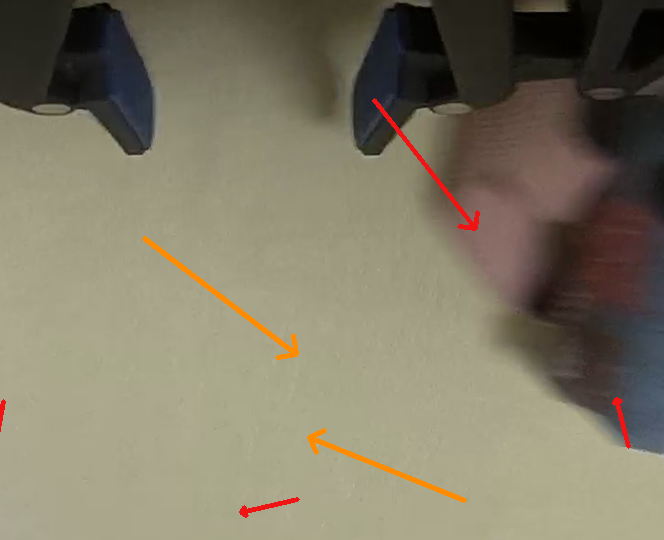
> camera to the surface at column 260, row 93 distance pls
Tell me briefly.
Around 18.7 centimetres.
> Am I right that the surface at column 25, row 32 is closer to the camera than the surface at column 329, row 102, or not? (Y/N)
Y
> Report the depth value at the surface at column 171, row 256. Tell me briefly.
Depth: 21.5 centimetres.
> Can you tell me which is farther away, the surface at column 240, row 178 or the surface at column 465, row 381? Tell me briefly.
The surface at column 465, row 381 sits farther back.
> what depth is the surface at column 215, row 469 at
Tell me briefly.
I'd estimate 28.0 centimetres.
